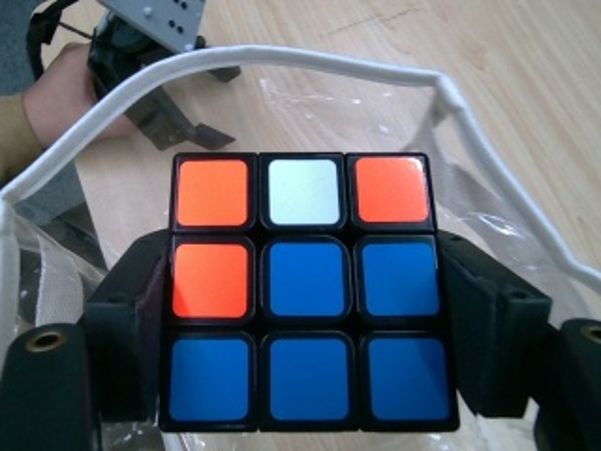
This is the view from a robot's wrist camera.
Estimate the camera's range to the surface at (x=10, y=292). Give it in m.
0.143 metres.
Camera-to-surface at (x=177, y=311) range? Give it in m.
0.083 metres.
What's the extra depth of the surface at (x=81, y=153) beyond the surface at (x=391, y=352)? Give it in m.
0.283 metres.
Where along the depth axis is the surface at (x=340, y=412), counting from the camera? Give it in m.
0.080 metres.
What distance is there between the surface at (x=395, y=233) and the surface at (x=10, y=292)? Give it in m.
0.141 metres.
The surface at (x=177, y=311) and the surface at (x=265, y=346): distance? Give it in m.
0.020 metres.
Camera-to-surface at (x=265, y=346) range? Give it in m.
0.082 metres.
